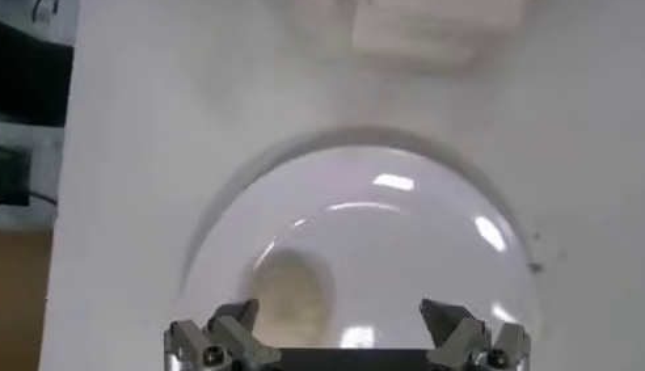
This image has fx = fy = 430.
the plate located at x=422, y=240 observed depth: 38.1 cm
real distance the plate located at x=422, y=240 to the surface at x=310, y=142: 13.4 cm
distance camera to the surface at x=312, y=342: 36.5 cm
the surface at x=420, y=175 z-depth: 36.8 cm
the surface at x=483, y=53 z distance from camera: 41.1 cm
